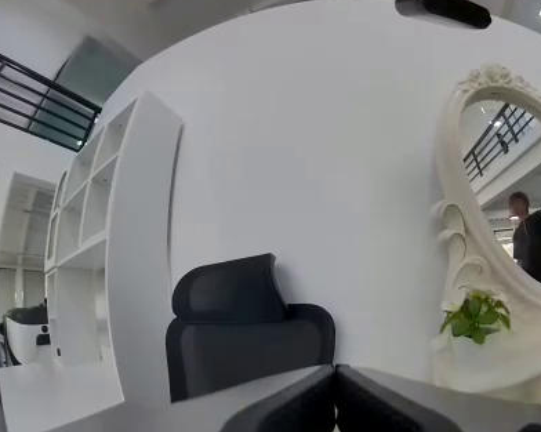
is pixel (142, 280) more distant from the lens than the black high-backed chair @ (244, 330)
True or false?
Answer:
true
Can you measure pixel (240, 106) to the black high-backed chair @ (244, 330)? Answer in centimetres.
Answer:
approx. 81.7 centimetres
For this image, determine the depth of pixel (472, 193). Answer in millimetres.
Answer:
approx. 308 millimetres
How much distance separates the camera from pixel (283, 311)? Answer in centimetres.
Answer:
approx. 42.0 centimetres
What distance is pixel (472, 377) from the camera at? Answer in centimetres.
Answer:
approx. 15.4 centimetres
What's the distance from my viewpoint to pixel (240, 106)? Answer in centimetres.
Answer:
approx. 85.7 centimetres
